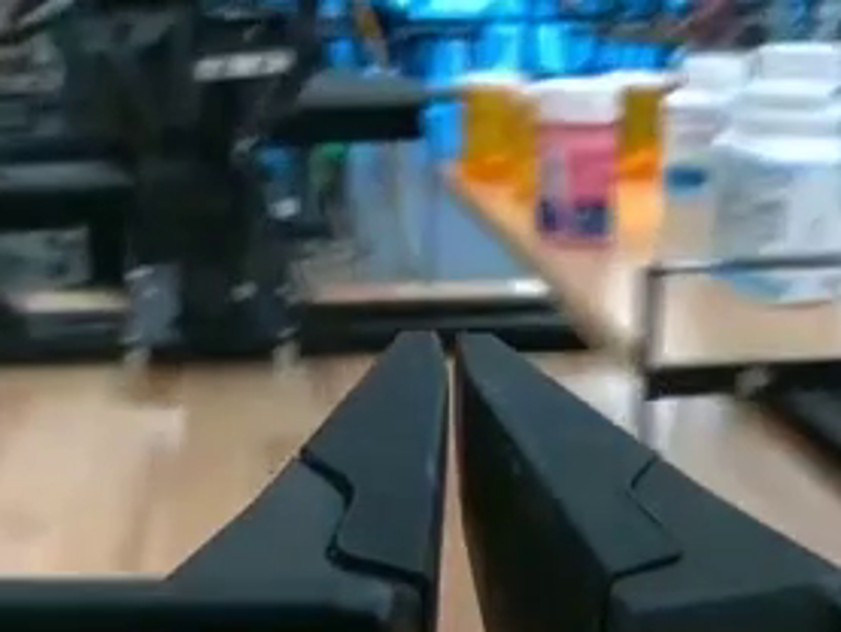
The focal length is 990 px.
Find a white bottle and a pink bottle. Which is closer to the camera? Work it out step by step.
White bottle: pixel (784, 144), depth ≈ 37.5 cm
Pink bottle: pixel (575, 101), depth ≈ 47.5 cm
Comparison: 37.5 < 47.5
Closer: white bottle
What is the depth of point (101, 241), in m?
1.09
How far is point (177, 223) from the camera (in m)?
0.71
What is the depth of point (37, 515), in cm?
51.2
